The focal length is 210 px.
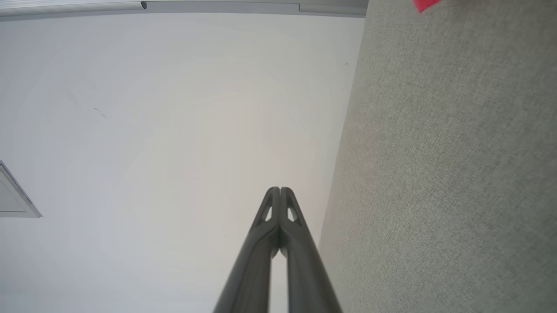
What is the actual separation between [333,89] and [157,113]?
1.443ft

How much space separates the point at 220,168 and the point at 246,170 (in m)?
0.071

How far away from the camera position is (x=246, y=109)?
0.538m

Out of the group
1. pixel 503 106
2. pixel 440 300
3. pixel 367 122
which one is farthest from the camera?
pixel 367 122

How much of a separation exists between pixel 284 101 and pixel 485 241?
0.462 m

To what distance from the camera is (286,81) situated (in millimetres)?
517

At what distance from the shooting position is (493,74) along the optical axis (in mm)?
124

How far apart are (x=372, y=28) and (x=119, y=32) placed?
51.1 cm

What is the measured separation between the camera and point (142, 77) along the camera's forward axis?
49.1cm

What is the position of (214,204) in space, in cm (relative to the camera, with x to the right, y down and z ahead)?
(-18.9, 14.5, 65.0)

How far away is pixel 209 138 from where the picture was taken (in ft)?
1.848

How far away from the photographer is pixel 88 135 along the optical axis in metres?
0.538

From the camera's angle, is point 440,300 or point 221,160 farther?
point 221,160

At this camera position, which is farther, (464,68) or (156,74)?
(156,74)

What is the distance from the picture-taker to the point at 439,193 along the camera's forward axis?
0.538ft

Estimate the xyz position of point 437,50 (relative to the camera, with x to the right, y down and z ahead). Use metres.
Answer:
(0.130, -0.086, 0.168)

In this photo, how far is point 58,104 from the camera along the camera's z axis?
0.502 metres
